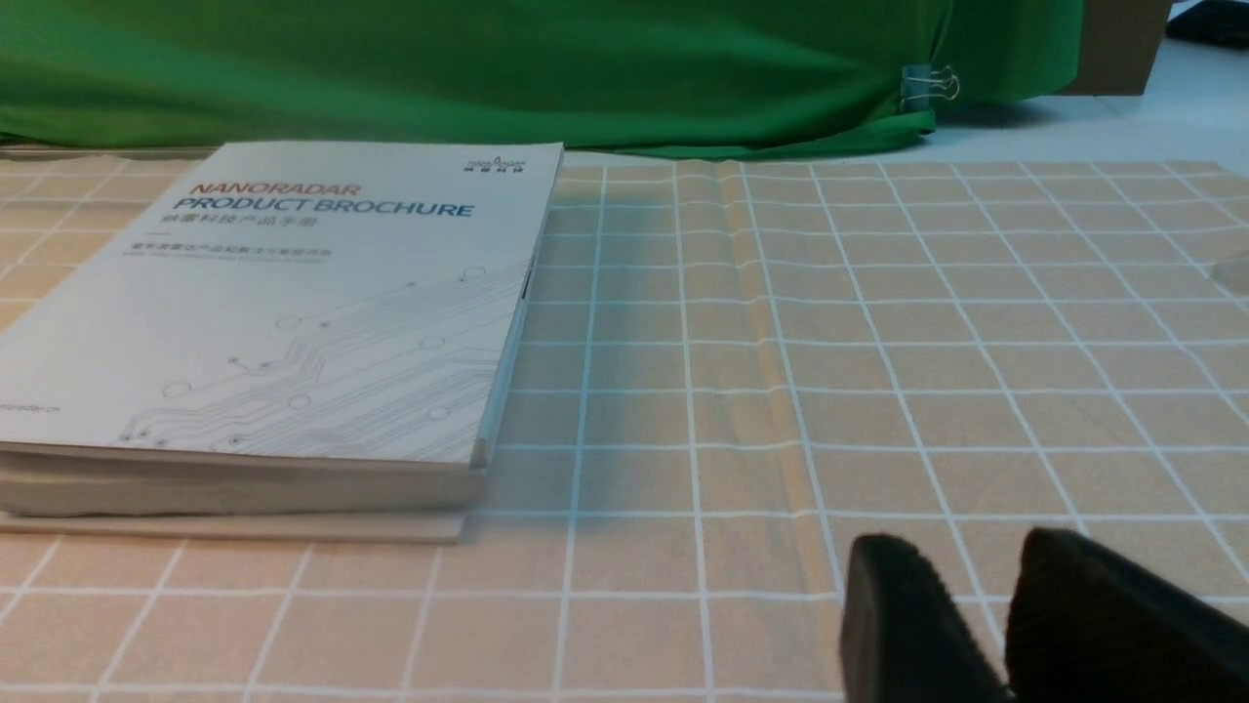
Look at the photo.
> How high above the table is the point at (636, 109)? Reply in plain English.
Measured up from the table, the point at (636, 109) is at 26 millimetres.
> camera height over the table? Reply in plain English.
The lens's height over the table is 227 millimetres.
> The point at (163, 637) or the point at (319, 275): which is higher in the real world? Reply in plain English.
The one that's higher is the point at (319, 275).
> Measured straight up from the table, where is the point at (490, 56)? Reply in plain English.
Measured up from the table, the point at (490, 56) is at 60 millimetres.
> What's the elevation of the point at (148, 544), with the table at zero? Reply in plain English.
Measured up from the table, the point at (148, 544) is at 0 millimetres.
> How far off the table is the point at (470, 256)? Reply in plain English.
Relative to the table, the height of the point at (470, 256) is 32 millimetres.
